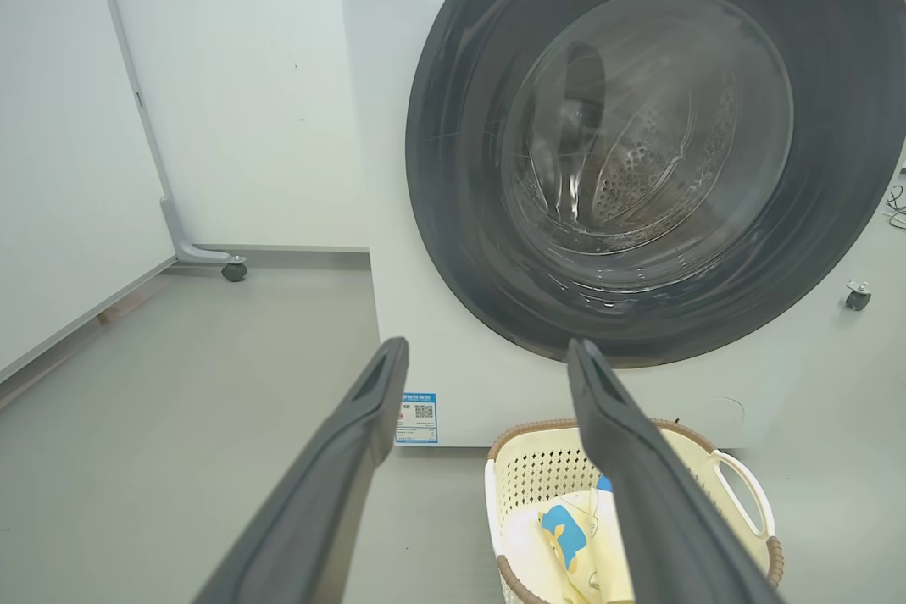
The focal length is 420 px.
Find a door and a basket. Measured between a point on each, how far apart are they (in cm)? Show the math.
Door: pixel (453, 214), depth ≈ 43.3 cm
Basket: pixel (529, 481), depth ≈ 55.3 cm
Difference across the image ≈ 34.5 cm
Depth difference = 55.3 - 43.3 = 12.0 cm
Total distance = sqrt(difference across the image^2 + depth difference^2) = sqrt(34.5^2 + 12.0^2) = 36.5 cm
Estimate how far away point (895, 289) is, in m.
1.17
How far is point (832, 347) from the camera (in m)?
0.93
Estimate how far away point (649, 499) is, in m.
0.07
